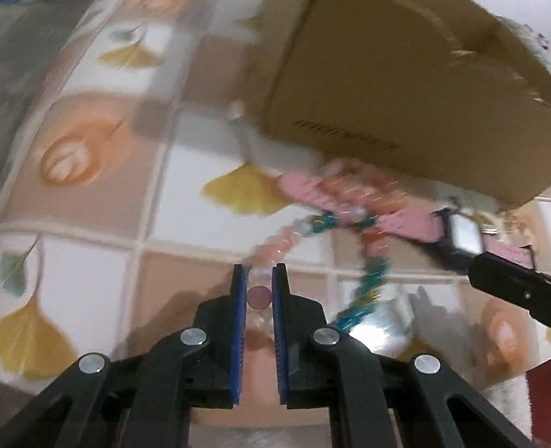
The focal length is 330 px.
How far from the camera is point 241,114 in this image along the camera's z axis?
222 millimetres

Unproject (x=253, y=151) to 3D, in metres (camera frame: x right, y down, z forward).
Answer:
(-0.014, -0.047, 0.209)

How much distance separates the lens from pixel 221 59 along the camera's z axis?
24.5 cm

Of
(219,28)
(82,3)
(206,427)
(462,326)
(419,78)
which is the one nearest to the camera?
(206,427)

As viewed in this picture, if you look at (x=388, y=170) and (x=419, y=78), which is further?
(x=388, y=170)

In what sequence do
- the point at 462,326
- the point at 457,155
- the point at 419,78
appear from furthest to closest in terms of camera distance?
the point at 457,155
the point at 462,326
the point at 419,78

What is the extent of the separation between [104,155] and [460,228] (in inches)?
9.68

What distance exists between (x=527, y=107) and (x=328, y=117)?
0.15 metres

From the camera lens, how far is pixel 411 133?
0.20m

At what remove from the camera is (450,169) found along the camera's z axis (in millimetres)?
239

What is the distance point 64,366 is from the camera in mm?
117

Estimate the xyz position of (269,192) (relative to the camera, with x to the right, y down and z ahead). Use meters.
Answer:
(-0.004, -0.019, 0.197)

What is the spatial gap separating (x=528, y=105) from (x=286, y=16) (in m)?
0.18

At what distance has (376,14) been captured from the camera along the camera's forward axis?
12.9cm

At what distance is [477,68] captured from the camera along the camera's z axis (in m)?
0.15

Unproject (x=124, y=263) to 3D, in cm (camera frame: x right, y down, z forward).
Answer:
(-7.4, 2.1, 14.9)

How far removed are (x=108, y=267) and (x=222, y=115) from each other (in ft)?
0.42

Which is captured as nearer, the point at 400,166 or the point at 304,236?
the point at 304,236

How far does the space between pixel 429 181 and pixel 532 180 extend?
0.402 ft

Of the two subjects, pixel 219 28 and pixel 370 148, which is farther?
pixel 219 28

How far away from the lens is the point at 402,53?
0.489ft

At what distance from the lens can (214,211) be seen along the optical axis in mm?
179

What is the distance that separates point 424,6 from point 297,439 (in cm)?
44.1
